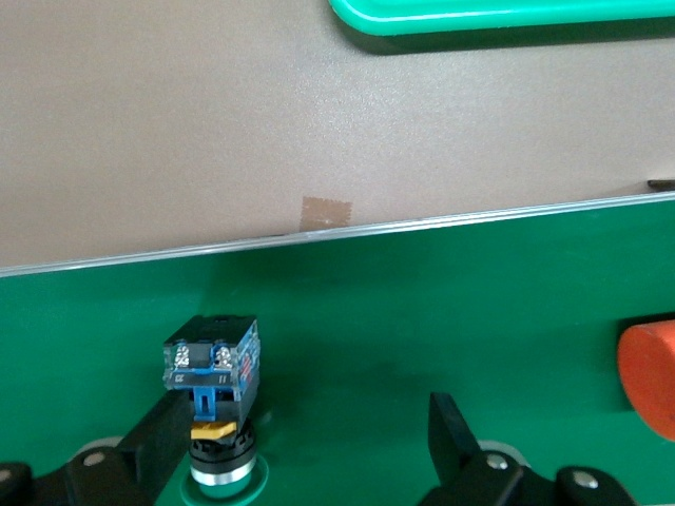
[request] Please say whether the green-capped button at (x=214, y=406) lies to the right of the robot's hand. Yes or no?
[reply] No
